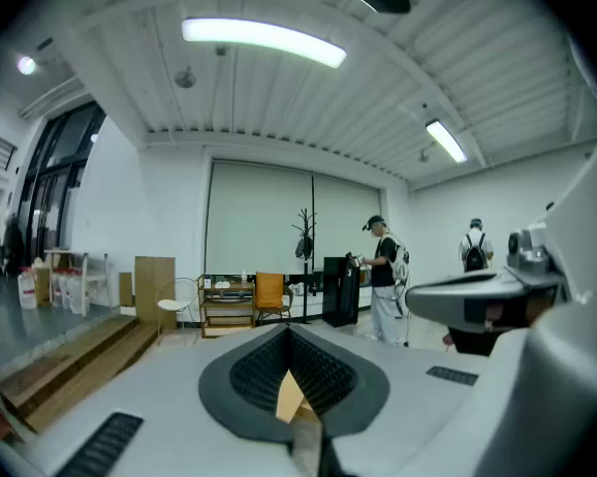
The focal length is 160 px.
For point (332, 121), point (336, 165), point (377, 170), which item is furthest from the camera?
point (377, 170)

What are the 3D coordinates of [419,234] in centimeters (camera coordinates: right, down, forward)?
(302.8, -12.4, 341.2)

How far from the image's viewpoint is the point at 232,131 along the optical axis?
2025 millimetres

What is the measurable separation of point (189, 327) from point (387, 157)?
442.6cm

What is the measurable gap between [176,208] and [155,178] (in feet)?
1.982

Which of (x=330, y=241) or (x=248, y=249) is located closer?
(x=248, y=249)

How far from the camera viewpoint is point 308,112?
1794 mm

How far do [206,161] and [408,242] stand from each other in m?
4.482

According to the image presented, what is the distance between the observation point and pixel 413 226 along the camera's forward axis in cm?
358.1

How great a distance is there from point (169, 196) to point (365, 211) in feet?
11.508

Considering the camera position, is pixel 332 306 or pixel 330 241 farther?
pixel 330 241

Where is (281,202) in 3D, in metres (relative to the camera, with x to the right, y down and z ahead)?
(-0.276, -0.589, 2.531)

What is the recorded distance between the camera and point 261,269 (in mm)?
2300

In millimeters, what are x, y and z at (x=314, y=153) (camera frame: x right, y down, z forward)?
(290, -1479, 2547)

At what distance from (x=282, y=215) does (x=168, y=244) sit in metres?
1.730

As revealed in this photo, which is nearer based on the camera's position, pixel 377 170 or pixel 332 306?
pixel 332 306

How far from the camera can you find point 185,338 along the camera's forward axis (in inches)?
54.87

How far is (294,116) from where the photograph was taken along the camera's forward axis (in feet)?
6.143

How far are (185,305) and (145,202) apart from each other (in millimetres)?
1540

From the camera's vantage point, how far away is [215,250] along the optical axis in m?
2.088

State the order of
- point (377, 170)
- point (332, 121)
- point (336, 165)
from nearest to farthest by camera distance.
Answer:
point (332, 121) → point (336, 165) → point (377, 170)

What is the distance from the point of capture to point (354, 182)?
3195mm

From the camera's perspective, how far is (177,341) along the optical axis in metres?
1.292
